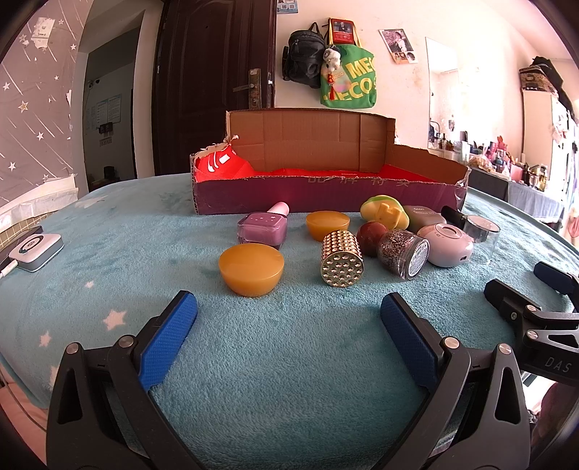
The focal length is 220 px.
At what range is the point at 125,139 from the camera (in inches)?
118.12

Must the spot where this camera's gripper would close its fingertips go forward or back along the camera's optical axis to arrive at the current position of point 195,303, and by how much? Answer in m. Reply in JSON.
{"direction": "back", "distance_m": 0.029}

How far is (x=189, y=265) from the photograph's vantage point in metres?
0.142

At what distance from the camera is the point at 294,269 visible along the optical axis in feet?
0.470

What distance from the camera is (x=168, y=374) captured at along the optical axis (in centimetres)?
6.7

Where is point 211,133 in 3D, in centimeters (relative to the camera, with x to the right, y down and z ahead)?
(-38.5, -49.5, 101.3)

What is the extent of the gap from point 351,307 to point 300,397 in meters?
0.057

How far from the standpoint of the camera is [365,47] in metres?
0.965

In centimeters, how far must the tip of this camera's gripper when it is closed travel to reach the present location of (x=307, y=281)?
1.3

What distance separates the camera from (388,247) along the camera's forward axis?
13.6cm

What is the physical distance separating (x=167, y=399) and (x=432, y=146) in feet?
5.580

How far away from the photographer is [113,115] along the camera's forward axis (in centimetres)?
281.2

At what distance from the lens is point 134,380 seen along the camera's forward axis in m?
0.043

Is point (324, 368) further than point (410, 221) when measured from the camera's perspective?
No

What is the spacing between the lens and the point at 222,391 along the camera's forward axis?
65mm

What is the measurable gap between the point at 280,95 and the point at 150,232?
1219 mm

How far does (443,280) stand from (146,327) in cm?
17.2

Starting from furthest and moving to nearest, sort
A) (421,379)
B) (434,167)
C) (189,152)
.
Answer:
(189,152) → (434,167) → (421,379)

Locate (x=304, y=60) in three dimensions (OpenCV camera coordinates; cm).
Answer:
(8.9, -86.4, 88.8)

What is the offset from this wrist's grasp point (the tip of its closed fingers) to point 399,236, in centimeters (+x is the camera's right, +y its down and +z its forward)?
(7.4, -3.1, 0.4)

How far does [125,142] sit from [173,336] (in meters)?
4.419

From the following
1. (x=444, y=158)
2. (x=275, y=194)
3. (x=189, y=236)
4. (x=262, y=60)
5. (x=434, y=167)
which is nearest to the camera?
(x=189, y=236)

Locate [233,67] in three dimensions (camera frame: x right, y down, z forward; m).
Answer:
(-0.256, -0.777, 0.835)

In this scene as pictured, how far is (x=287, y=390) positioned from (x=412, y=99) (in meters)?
1.603

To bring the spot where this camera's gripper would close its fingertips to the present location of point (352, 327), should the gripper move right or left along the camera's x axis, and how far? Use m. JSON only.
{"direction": "right", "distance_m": 0.031}

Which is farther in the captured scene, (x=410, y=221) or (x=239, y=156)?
(x=239, y=156)

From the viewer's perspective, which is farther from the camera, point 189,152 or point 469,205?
point 189,152
